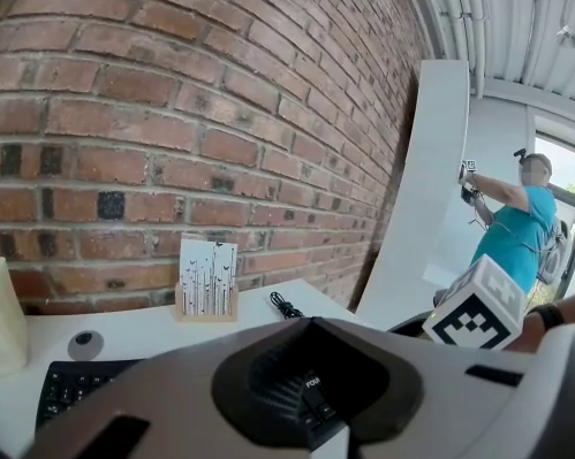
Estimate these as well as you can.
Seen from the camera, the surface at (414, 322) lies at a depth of 18.5 cm.
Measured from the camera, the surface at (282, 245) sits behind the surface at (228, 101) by 19.1 cm.
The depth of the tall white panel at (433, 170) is 61.7 cm.
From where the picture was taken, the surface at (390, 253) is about 77.7 cm away.
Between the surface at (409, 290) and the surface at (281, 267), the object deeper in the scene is the surface at (409, 290).
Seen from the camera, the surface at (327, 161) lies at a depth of 45.7 cm.
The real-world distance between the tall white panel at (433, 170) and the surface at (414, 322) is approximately 77.3 cm.
